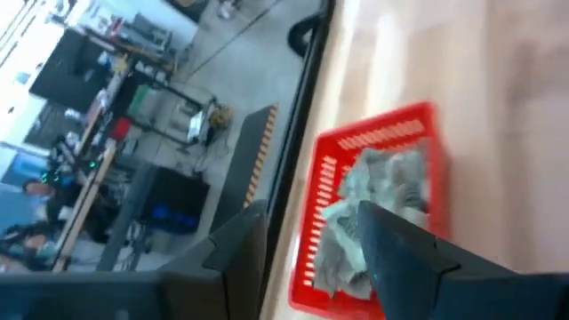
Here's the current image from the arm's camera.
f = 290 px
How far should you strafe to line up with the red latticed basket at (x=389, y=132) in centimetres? right: 7.4 centimeters
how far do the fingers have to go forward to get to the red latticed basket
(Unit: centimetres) about 13.5 centimeters
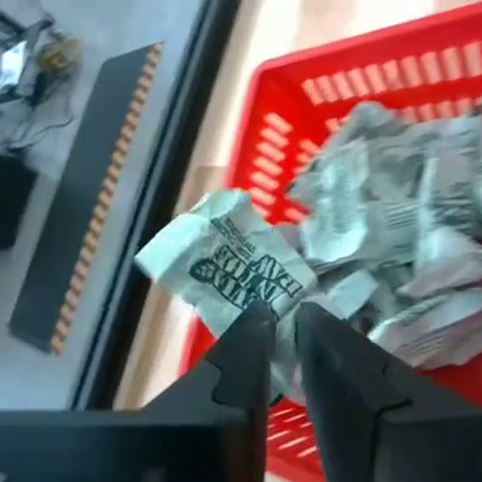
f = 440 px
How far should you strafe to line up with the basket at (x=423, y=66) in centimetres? right: 5.5 centimeters
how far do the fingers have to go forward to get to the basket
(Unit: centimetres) about 7.4 centimeters
